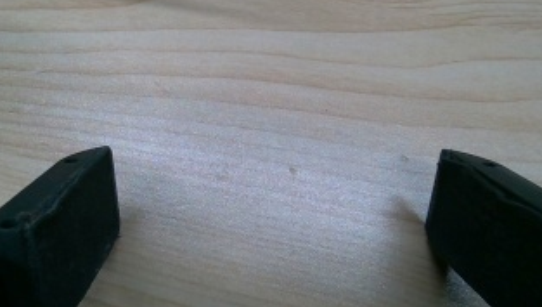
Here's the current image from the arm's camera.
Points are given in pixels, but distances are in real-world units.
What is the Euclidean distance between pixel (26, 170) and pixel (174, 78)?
About 52mm, straight-line.

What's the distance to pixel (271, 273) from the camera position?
I'd estimate 96mm.

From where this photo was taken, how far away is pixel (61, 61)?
That's 121mm.

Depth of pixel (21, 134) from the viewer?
I'd estimate 108mm.

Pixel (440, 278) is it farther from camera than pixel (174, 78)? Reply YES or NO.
NO.

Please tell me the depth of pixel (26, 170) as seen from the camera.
The camera is 103mm from pixel (26, 170).

